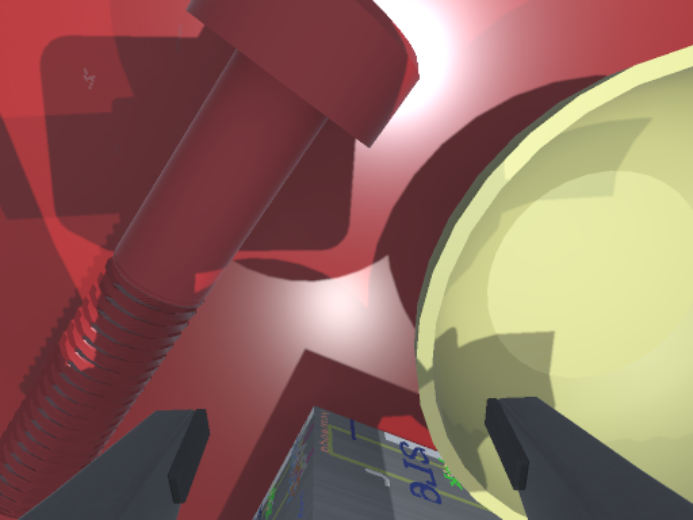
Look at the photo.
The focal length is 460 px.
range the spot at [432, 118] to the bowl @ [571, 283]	5.4 cm
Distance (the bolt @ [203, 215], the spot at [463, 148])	6.1 cm
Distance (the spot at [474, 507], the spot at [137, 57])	13.2 cm
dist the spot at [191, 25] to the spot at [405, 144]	5.2 cm
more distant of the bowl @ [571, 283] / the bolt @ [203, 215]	the bowl
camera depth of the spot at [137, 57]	9.6 cm
